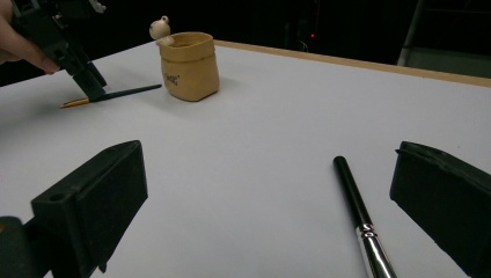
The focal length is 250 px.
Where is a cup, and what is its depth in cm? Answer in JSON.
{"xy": [190, 68], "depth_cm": 32.6}
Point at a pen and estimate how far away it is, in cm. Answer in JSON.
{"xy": [378, 265], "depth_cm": 14.2}
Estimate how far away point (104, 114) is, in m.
0.344
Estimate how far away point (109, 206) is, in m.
0.067
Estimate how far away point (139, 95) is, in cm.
38.7
